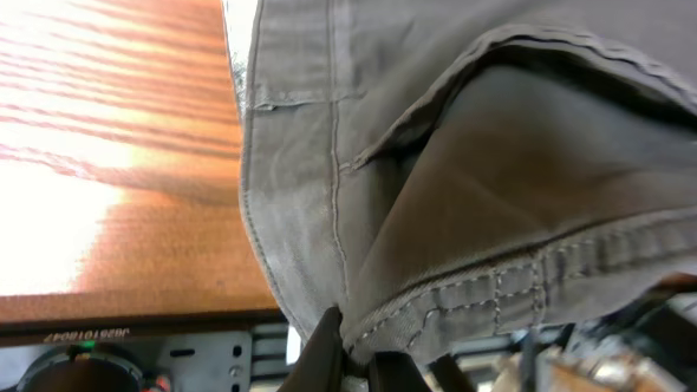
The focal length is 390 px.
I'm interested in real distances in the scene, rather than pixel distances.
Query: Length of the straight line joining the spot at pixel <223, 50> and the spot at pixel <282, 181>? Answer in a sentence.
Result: The segment joining the spot at pixel <223, 50> and the spot at pixel <282, 181> has a length of 8.2 cm.
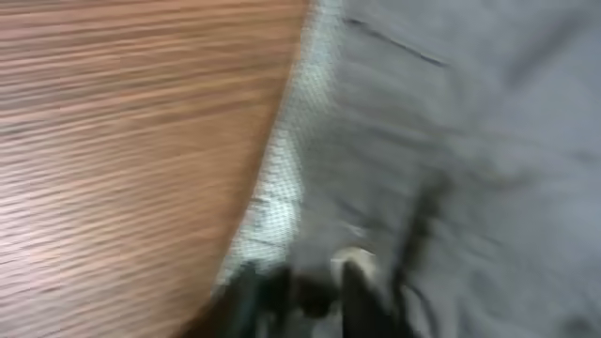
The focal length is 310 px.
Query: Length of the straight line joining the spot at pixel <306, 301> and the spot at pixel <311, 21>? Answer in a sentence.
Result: The segment joining the spot at pixel <306, 301> and the spot at pixel <311, 21> has a length of 10.5 cm.
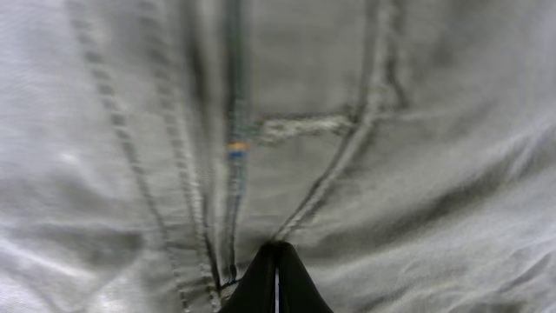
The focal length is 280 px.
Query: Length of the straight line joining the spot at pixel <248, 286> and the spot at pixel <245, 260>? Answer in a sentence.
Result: The segment joining the spot at pixel <248, 286> and the spot at pixel <245, 260> has a length of 4.2 cm.
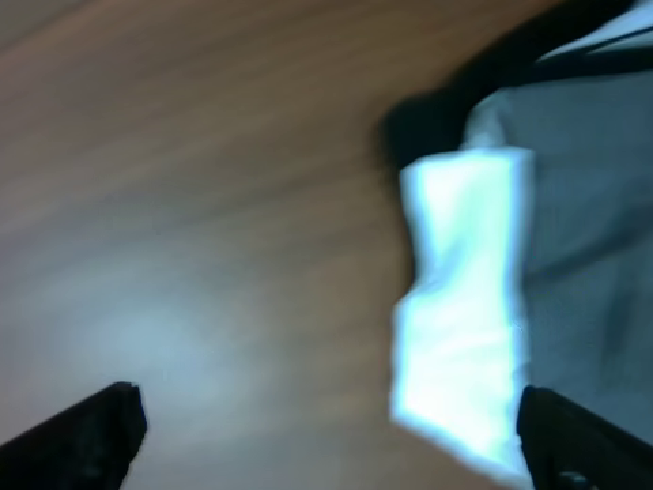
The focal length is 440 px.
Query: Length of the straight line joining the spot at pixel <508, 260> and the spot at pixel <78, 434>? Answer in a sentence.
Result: The segment joining the spot at pixel <508, 260> and the spot at pixel <78, 434> has a length of 20.1 cm.
